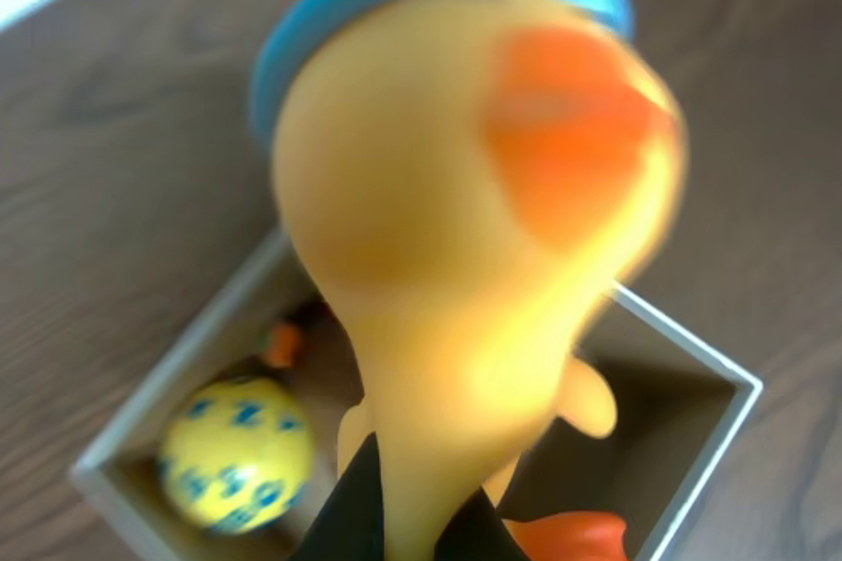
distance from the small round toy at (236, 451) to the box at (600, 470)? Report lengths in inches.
7.1
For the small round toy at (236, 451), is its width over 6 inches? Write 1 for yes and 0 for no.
0
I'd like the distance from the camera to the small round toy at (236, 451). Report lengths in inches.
8.5
